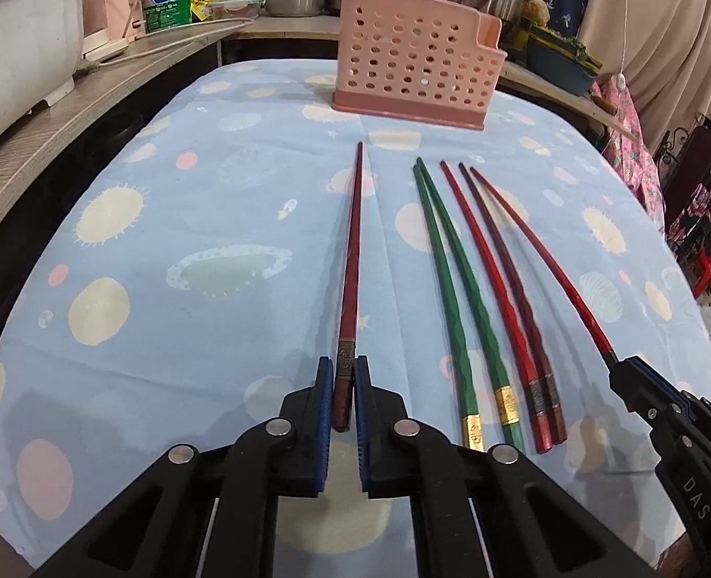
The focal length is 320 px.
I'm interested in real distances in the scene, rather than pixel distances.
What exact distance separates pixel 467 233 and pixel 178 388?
205mm

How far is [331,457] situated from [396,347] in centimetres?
6.4

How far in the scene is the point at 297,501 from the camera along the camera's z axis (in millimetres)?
111

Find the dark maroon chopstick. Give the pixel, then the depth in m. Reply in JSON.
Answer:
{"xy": [351, 256], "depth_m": 0.185}

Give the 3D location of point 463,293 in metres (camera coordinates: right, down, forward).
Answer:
(0.066, 0.003, 0.185)

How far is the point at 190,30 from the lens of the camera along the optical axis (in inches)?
15.40

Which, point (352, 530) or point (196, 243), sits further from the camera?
point (196, 243)

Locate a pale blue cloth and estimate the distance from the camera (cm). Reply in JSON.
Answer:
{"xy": [237, 235], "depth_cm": 19.0}

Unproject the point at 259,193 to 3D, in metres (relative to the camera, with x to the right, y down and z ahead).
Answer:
(-0.069, -0.069, 0.215)

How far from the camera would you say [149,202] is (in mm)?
199

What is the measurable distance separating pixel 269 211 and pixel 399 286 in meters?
0.100

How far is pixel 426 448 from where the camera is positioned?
0.067 meters

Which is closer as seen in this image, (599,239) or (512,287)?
(512,287)

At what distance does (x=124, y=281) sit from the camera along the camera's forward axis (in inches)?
6.26

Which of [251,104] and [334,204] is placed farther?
[251,104]

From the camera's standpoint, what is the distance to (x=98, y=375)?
0.406ft

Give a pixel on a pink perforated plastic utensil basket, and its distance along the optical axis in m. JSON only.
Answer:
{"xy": [414, 75], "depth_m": 0.279}

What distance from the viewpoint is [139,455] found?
0.353 ft

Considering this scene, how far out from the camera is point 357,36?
0.248 meters

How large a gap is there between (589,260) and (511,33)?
2.848ft
